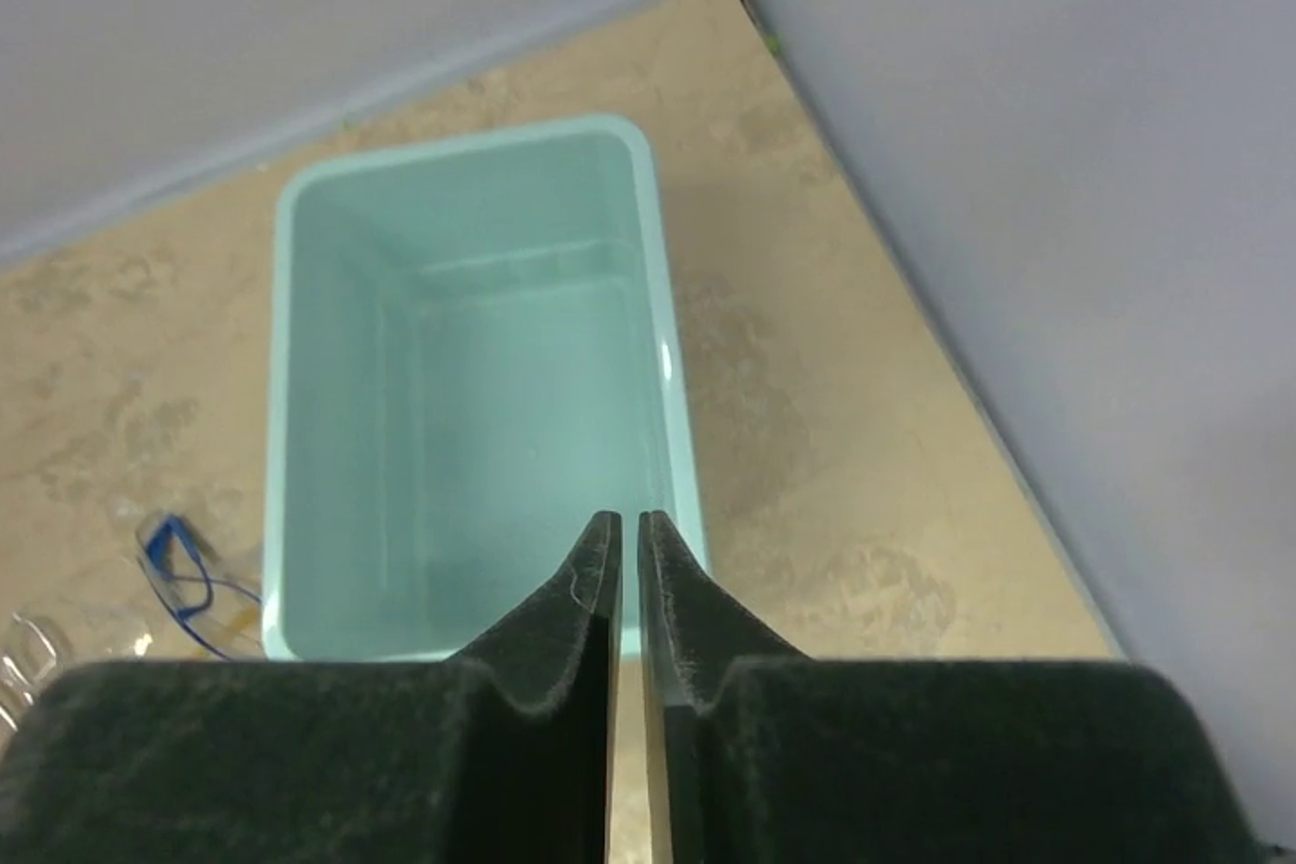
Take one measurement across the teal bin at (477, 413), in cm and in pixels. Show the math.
Real size ≈ 21.0 cm
Opposite edges: (270, 419), (679, 365)
Apparent size = √((679 - 270)² + (419 - 365)²) = 413 px
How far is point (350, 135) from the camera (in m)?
0.627
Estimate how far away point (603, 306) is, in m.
0.553
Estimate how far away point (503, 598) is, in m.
0.504
